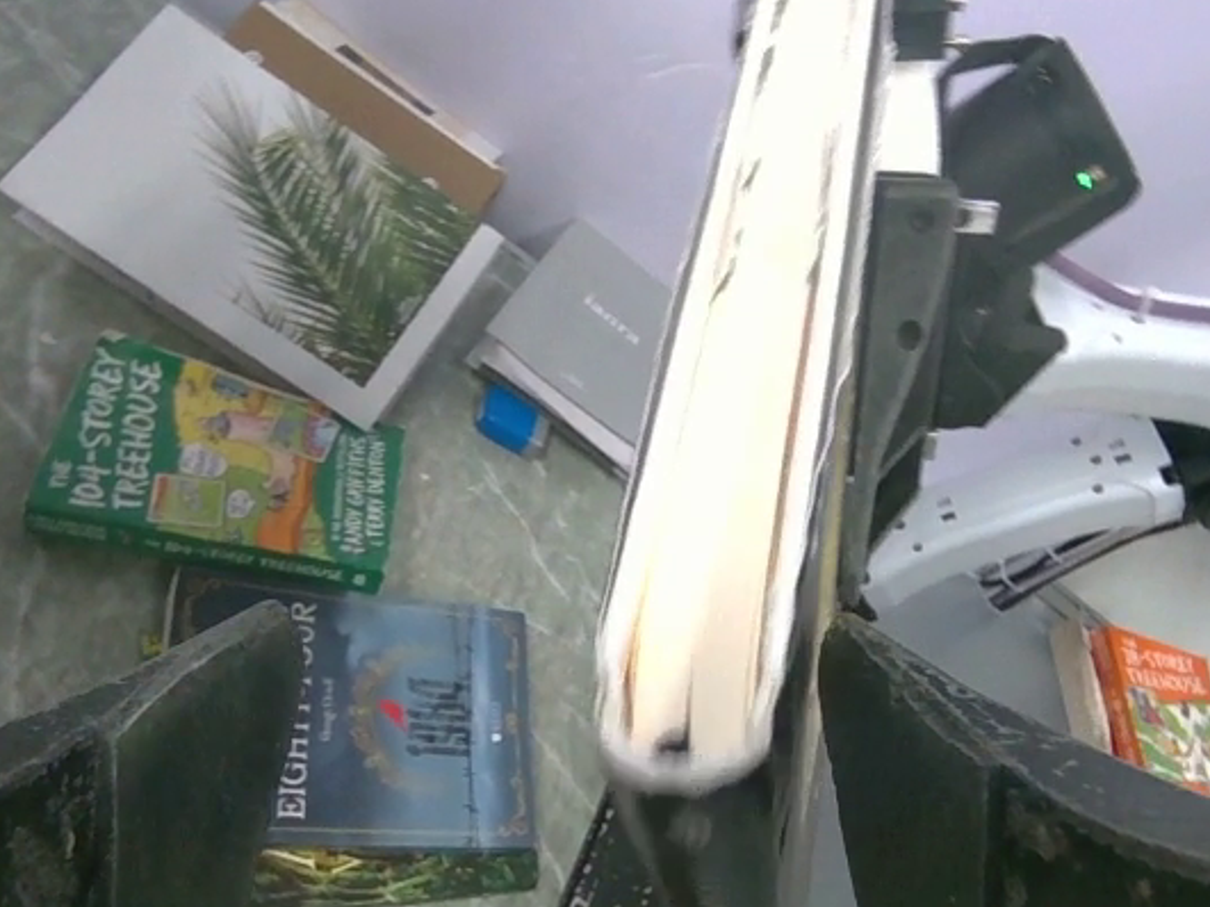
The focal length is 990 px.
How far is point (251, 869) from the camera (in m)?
0.13
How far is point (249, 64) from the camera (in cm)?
66.4
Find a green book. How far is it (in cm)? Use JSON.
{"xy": [206, 470], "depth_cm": 57.8}
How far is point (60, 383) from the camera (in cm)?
59.6
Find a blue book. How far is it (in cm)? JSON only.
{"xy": [402, 801], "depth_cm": 53.9}
